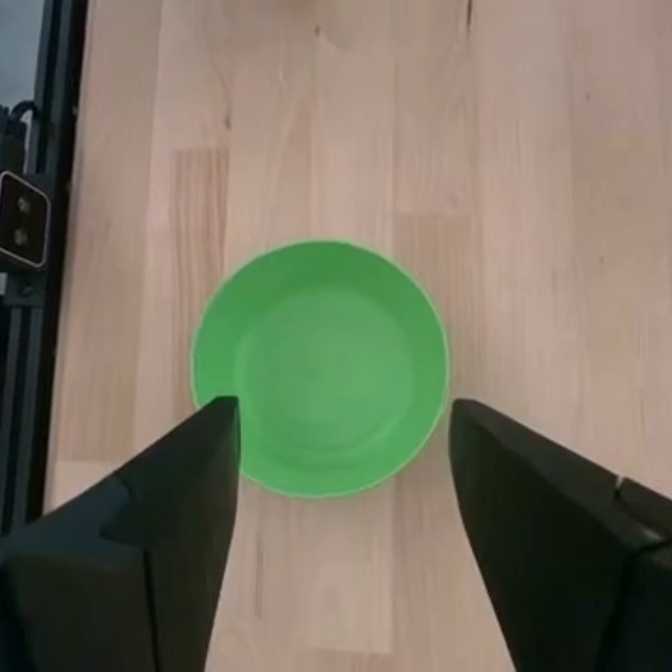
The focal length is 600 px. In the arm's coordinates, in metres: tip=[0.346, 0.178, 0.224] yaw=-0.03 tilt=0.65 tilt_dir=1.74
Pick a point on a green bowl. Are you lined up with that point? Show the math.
Green bowl: pixel (320, 338)
Going straight down, the gripper lands at: (372, 481)
Gap right in the picture ≈ -0.027 m
Gap up in the picture ≈ 0.077 m
Picture right, in the arm's axes = (cos(yaw), sin(yaw)) = (cos(-0.03), sin(-0.03)) = (1.000, -0.030)
Picture up, in the arm's axes = (-sin(yaw), cos(yaw)) = (0.030, 1.000)
Move = gap right × picture right + gap up × picture up = -0.027 × (1.000, -0.030) + 0.077 × (0.030, 1.000) = (-0.025, 0.078) m
New position = tip + move = (0.346, 0.178) + (-0.025, 0.078) = (0.321, 0.256) m
Length of the move = √((-0.025)² + 0.078²) = 0.082 m
Lined up (within 0.02 m)? 0.082 ≥ 0.02, so no
